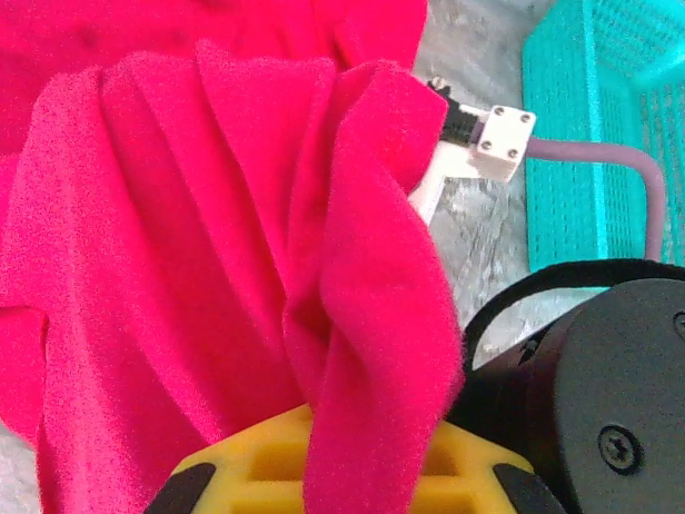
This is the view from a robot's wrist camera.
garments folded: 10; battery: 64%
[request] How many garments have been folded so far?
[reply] 10 garments have been folded so far.
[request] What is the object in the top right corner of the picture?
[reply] A turquoise plastic basket
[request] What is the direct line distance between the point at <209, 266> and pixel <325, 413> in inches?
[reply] roughly 2.8 in
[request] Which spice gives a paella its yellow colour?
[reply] Saffron
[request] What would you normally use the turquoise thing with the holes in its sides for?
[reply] Holding or storing things
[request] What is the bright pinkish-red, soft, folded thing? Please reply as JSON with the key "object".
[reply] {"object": "cloth"}
